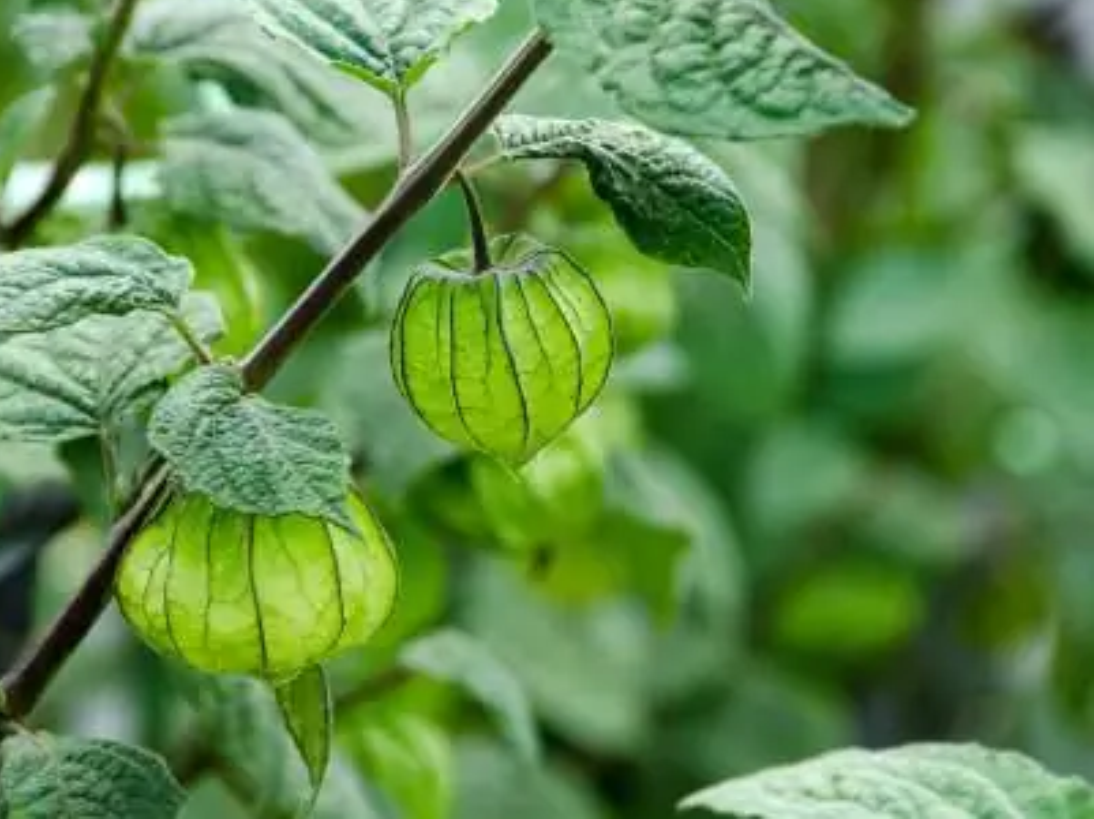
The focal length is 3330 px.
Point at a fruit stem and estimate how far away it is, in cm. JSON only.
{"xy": [476, 222], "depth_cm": 42.7}
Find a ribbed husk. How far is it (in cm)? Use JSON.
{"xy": [257, 588], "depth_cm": 42.3}
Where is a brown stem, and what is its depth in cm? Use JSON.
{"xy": [394, 214], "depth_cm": 42.8}
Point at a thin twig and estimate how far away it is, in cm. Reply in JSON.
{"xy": [260, 372], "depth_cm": 43.7}
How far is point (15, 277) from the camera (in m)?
0.414
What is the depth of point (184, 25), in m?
0.541
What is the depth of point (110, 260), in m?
0.426
